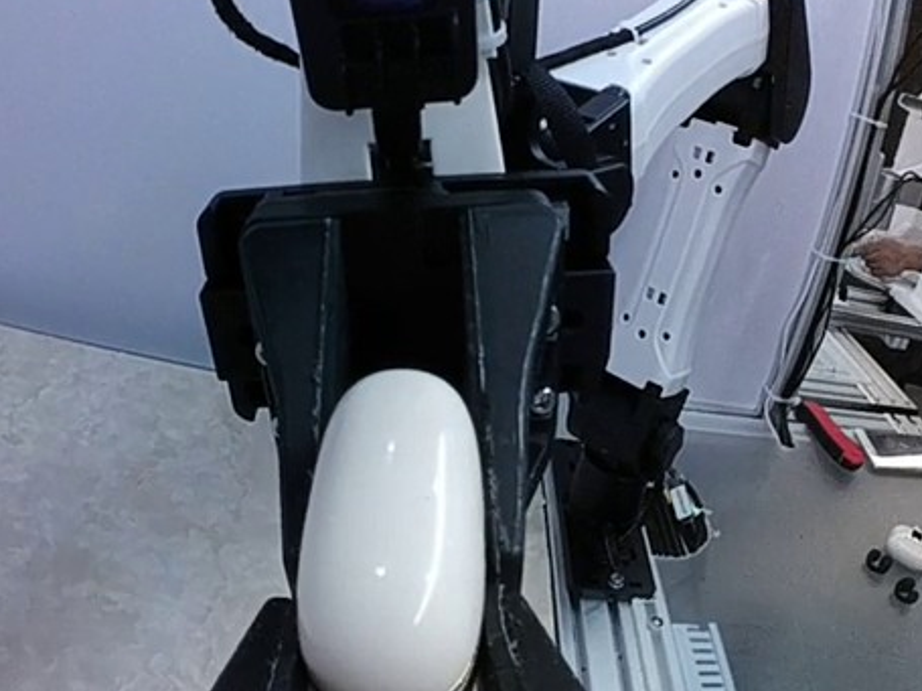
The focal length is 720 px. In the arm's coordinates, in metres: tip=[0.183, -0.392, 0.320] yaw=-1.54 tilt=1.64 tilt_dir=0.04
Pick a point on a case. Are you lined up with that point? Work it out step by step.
Case: pixel (392, 564)
Spot straight below the gripper: (391, 625)
Gap right in the image ≈ -0.003 m
Gap up in the image ≈ -0.014 m, after correcting for the viewing angle (in raw pixels, the point is above the landing spot)
Image right, in the arm's axes = (cos(yaw), sin(yaw)) = (cos(-1.54), sin(-1.54)) = (0.031, -1.000)
Image up, in the arm's axes = (-sin(yaw), cos(yaw)) = (1.000, 0.031)
Move = gap right × image right + gap up × image up = -0.003 × (0.031, -1.000) + (-0.014) × (1.000, 0.031) = (-0.014, 0.003) m
Goal = tip + move = (0.183, -0.392) + (-0.014, 0.003) = (0.169, -0.389) m
Length of the move = √((-0.014)² + 0.003²) = 0.014 m
Lined up (within 0.02 m)? 0.014 < 0.02, so yes
